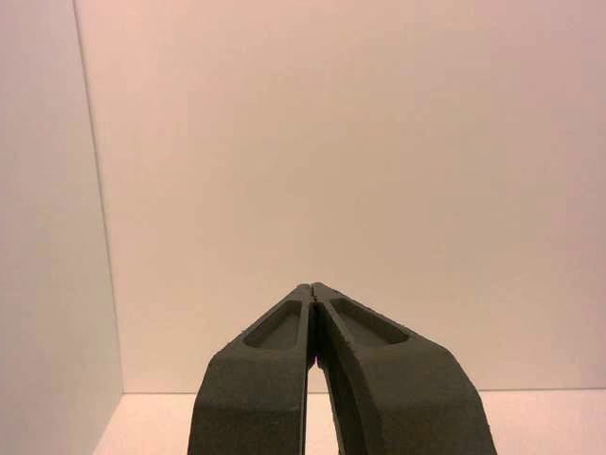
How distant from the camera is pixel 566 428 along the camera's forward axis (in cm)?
53.5

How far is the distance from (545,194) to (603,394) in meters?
0.32

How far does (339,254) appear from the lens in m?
0.54

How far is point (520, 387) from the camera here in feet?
1.99

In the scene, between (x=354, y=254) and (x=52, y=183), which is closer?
(x=52, y=183)

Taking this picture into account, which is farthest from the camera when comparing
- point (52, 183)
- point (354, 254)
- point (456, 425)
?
point (354, 254)

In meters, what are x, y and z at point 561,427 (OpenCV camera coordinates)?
(0.333, 0.259, 0.537)

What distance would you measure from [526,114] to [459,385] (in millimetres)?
499

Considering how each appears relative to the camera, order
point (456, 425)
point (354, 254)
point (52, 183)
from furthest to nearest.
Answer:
point (354, 254) > point (52, 183) > point (456, 425)

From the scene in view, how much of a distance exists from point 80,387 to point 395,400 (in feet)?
1.75

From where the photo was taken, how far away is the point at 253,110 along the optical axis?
1.614 ft

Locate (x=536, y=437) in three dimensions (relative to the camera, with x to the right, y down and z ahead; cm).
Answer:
(29.3, 26.4, 52.2)

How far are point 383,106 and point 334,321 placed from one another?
42.6 cm

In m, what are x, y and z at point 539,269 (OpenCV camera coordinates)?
(0.307, 0.055, 0.544)

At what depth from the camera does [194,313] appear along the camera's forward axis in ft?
1.88

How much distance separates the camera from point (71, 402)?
47.0 cm

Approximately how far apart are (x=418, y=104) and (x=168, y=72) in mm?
298

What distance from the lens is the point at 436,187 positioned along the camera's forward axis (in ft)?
1.68

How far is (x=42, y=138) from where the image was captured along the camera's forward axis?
413 millimetres

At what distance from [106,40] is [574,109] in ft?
1.81

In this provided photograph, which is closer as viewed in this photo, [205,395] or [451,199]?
[205,395]

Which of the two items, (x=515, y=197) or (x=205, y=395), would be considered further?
(x=515, y=197)

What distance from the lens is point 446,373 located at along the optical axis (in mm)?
77
